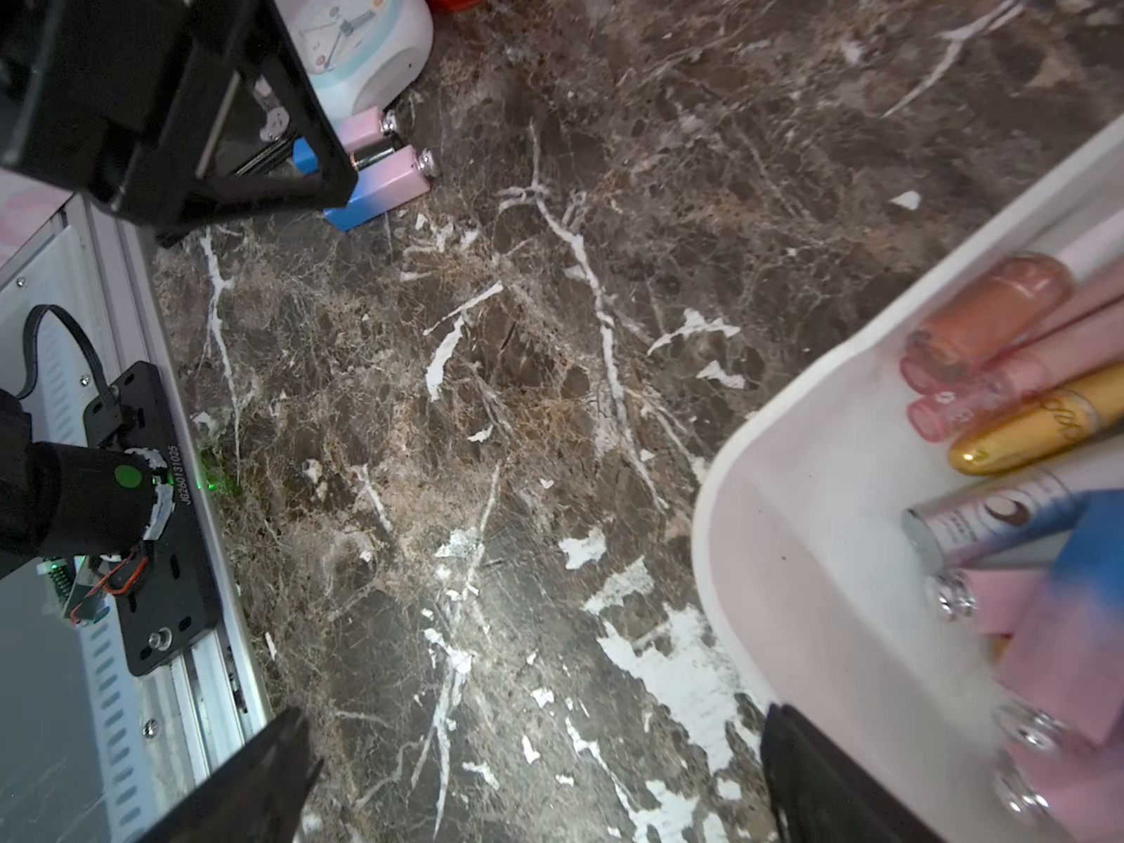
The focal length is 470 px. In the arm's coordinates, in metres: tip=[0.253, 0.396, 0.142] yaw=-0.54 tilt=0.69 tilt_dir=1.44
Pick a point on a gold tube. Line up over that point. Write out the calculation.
Gold tube: pixel (1068, 413)
Going straight down, the gripper lands at: (627, 584)
Gap right in the image: about 0.159 m
Gap up in the image: about 0.065 m
Image right, in the arm's axes = (cos(yaw), sin(yaw)) = (cos(-0.54), sin(-0.54)) = (0.858, -0.514)
Image up, in the arm's axes = (-sin(yaw), cos(yaw)) = (0.514, 0.858)
Move = gap right * image right + gap up * image up = 0.159 * (0.858, -0.514) + 0.065 * (0.514, 0.858) = (0.170, -0.026) m
New position = tip + move = (0.253, 0.396) + (0.170, -0.026) = (0.423, 0.370) m
Distance to move = sqrt(0.170^2 + (-0.026)^2) = 0.172 m
Lined up to begin with (within 0.02 m)? 0.172 >= 0.02, so no
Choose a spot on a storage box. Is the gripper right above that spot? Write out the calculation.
Storage box: pixel (777, 511)
Going straight down, the gripper lands at: (627, 584)
Gap right in the image: about 0.066 m
Gap up in the image: about 0.032 m
Image right, in the arm's axes = (cos(yaw), sin(yaw)) = (cos(-0.54), sin(-0.54)) = (0.858, -0.514)
Image up, in the arm's axes = (-sin(yaw), cos(yaw)) = (0.514, 0.858)
Move = gap right * image right + gap up * image up = 0.066 * (0.858, -0.514) + 0.032 * (0.514, 0.858) = (0.073, -0.006) m
New position = tip + move = (0.253, 0.396) + (0.073, -0.006) = (0.326, 0.390) m
Distance to move = sqrt(0.073^2 + (-0.006)^2) = 0.073 m
Lined up (within 0.02 m)? 0.073 >= 0.02, so no
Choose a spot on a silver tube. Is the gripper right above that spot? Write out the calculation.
Silver tube: pixel (1033, 503)
Going straight down, the gripper lands at: (627, 584)
Gap right in the image: about 0.143 m
Gap up in the image: about 0.036 m
Image right, in the arm's axes = (cos(yaw), sin(yaw)) = (cos(-0.54), sin(-0.54)) = (0.858, -0.514)
Image up, in the arm's axes = (-sin(yaw), cos(yaw)) = (0.514, 0.858)
Move = gap right * image right + gap up * image up = 0.143 * (0.858, -0.514) + 0.036 * (0.514, 0.858) = (0.141, -0.043) m
New position = tip + move = (0.253, 0.396) + (0.141, -0.043) = (0.394, 0.353) m
Distance to move = sqrt(0.141^2 + (-0.043)^2) = 0.147 m
Lined up (within 0.02 m)? 0.147 >= 0.02, so no
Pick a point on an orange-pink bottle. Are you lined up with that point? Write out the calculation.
Orange-pink bottle: pixel (993, 306)
Going straight down, the gripper lands at: (627, 584)
Gap right in the image: about 0.134 m
Gap up in the image: about 0.099 m
Image right, in the arm's axes = (cos(yaw), sin(yaw)) = (cos(-0.54), sin(-0.54)) = (0.858, -0.514)
Image up, in the arm's axes = (-sin(yaw), cos(yaw)) = (0.514, 0.858)
Move = gap right * image right + gap up * image up = 0.134 * (0.858, -0.514) + 0.099 * (0.514, 0.858) = (0.166, 0.016) m
New position = tip + move = (0.253, 0.396) + (0.166, 0.016) = (0.419, 0.412) m
Distance to move = sqrt(0.166^2 + 0.016^2) = 0.167 m
Lined up (within 0.02 m)? 0.167 >= 0.02, so no
